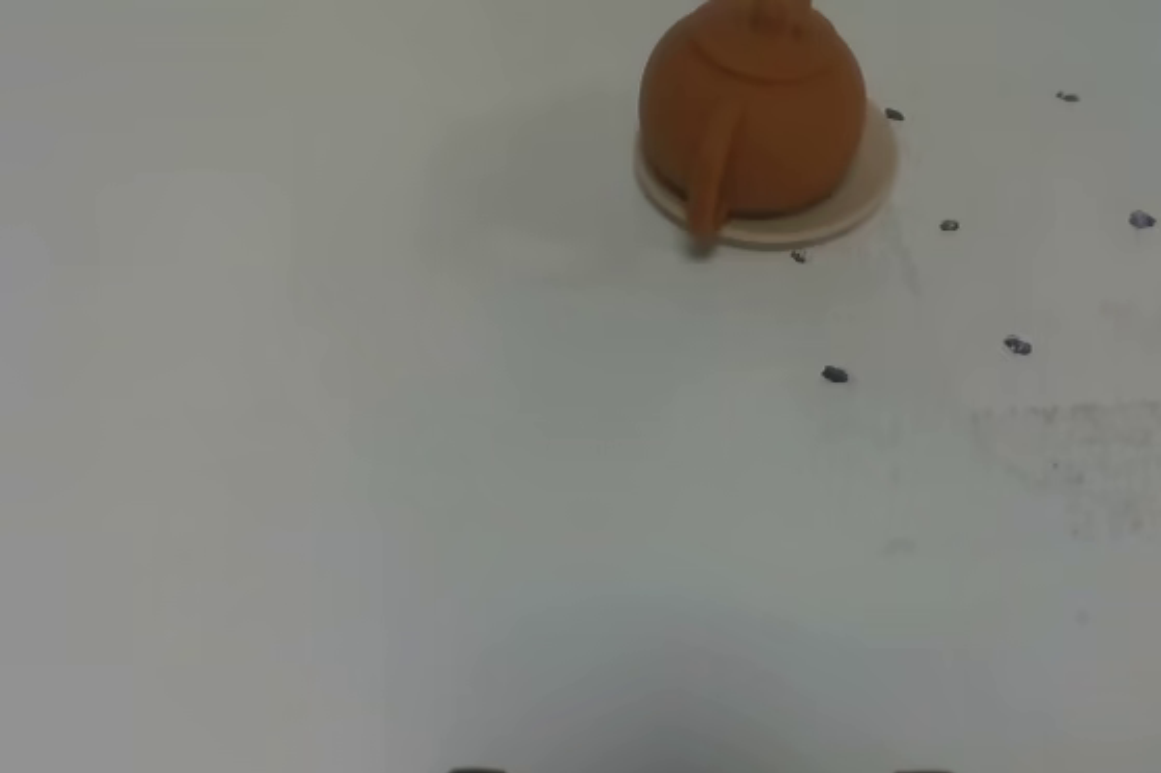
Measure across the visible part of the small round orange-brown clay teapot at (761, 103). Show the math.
Real size ~ 8.1 cm
Opposite edges: (643, 140), (859, 73)
Size in the image = sqrt((859 - 643)**2 + (140 - 73)**2) = 226 px
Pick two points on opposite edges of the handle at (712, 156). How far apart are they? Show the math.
Real size ~ 4.5 cm
Opposite edges: (702, 240), (719, 108)
Size in the image = sqrt((719 - 702)**2 + (240 - 108)**2) = 133 px
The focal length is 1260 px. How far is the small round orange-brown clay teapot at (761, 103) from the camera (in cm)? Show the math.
Depth = focal length * real size / size in the image = 1260 * 8.1 / 226 = 45.2 cm
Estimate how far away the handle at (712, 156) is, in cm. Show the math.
Depth = focal length * real size / size in the image = 1260 * 4.5 / 133 = 42.6 cm
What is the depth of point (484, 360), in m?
0.432
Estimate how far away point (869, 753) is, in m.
0.334
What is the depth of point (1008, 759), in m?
0.332
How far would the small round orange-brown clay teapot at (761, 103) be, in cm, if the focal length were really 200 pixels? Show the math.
Depth = focal length * real size / size in the image = 200 * 8.1 / 226 = 7.2 cm
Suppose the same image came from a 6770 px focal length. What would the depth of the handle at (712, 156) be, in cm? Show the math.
Depth = focal length * real size / size in the image = 6770 * 4.5 / 133 = 229.1 cm
